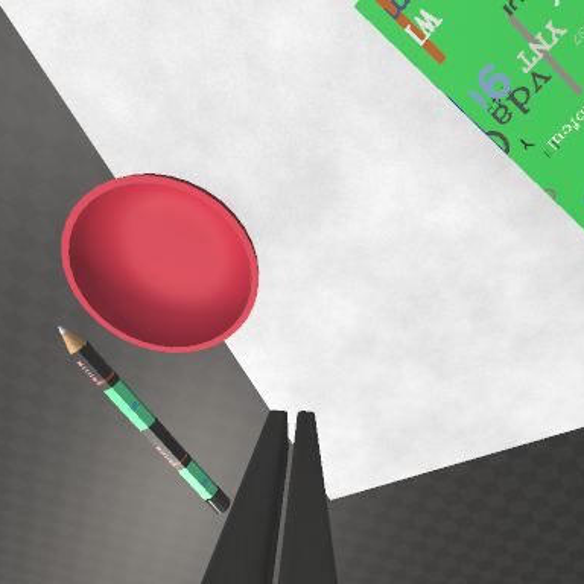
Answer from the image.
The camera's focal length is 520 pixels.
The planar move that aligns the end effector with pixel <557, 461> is 5.3 in to the right and 5.5 in down.
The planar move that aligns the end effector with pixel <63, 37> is 3.8 in to the left and 3.0 in up.
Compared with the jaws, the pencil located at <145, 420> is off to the left.
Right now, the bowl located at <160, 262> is 5.5 in from the gripper tips.
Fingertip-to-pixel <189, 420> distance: 7.2 in.
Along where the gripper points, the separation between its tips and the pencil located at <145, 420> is 4.4 in.
